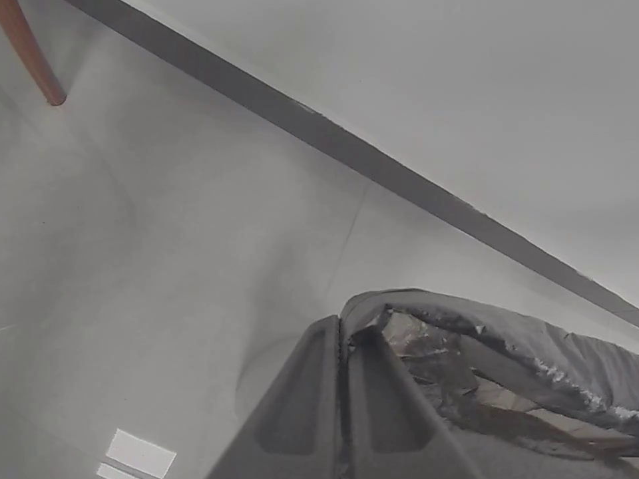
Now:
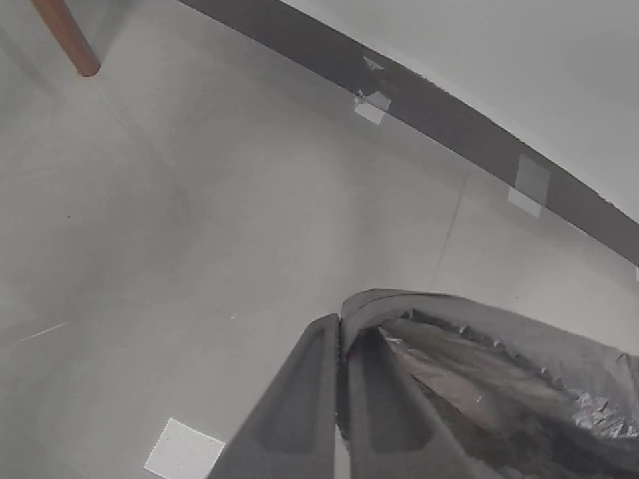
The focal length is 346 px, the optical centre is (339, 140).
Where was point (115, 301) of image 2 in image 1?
[83, 289]
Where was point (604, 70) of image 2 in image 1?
[454, 116]
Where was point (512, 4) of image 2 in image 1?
[380, 70]
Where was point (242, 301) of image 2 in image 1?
[183, 288]
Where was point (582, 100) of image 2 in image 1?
[442, 136]
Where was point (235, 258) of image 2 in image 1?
[177, 254]
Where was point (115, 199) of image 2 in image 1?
[82, 208]
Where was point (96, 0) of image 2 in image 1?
[60, 35]
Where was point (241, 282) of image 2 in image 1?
[182, 273]
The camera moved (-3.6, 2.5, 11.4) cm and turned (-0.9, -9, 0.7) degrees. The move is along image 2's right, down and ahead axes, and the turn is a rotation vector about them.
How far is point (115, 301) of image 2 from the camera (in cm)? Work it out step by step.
Match in image 1: (83, 289)
Lens distortion: too large to triangulate
Depth by eye ≈ 29.4 cm
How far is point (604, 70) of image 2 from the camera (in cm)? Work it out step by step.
Match in image 1: (454, 116)
Lens distortion: too large to triangulate
Depth by eye ≈ 24.9 cm
